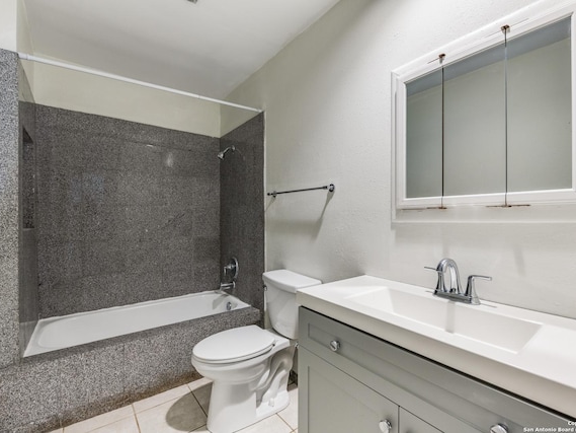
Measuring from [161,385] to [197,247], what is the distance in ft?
4.13

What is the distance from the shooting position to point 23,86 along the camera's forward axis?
5.36 feet

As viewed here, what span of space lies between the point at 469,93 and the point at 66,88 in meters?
2.80

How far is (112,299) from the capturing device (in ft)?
7.71

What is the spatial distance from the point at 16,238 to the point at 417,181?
2.04 meters

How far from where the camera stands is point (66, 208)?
86.0 inches

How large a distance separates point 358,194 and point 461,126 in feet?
1.77

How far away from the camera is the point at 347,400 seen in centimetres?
94

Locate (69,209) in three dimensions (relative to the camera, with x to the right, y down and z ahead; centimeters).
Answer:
(-177, -6, 220)

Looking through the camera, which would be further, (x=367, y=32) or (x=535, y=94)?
(x=367, y=32)

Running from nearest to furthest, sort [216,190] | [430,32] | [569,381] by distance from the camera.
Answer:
1. [569,381]
2. [430,32]
3. [216,190]

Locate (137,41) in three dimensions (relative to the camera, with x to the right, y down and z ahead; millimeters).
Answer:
(-1104, -1280, 1984)

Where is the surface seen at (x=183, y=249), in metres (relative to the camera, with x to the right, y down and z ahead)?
(-1.04, 0.33, 2.70)

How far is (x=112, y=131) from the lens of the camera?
2387 millimetres

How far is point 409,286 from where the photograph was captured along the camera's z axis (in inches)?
47.4

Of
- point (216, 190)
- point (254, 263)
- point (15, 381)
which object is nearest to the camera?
point (15, 381)

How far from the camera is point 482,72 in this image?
102cm

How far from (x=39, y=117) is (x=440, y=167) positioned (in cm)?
278

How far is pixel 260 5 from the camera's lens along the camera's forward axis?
1.63 m

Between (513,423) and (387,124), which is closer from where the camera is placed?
(513,423)

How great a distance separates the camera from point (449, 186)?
3.62ft

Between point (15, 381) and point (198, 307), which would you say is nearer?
point (15, 381)

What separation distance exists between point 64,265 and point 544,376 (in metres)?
2.81
